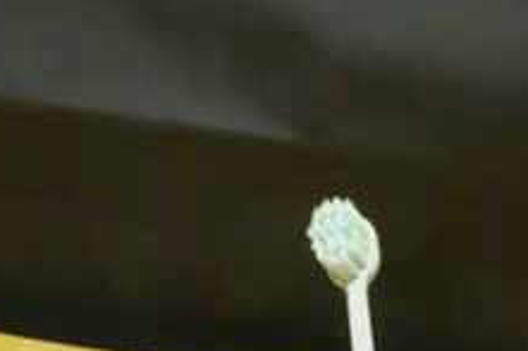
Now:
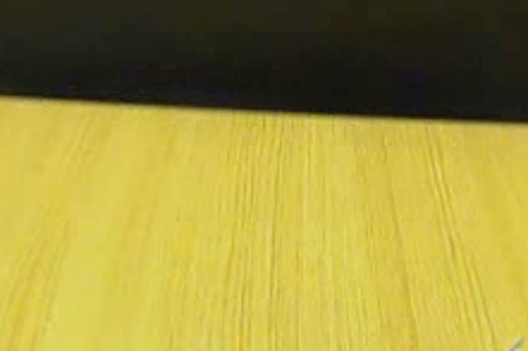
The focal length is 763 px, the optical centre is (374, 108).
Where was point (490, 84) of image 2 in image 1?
[460, 331]
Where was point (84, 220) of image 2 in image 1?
out of view
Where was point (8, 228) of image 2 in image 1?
out of view
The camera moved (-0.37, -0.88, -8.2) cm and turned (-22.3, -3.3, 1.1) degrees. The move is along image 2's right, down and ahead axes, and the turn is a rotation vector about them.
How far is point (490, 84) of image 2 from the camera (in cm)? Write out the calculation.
Match in image 1: (460, 331)
Lens distortion: too large to triangulate
Depth by eye ≈ 59.0 cm
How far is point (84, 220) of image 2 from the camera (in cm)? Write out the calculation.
Match in image 1: out of view, so can't triangulate
Depth by eye ≈ 44.7 cm
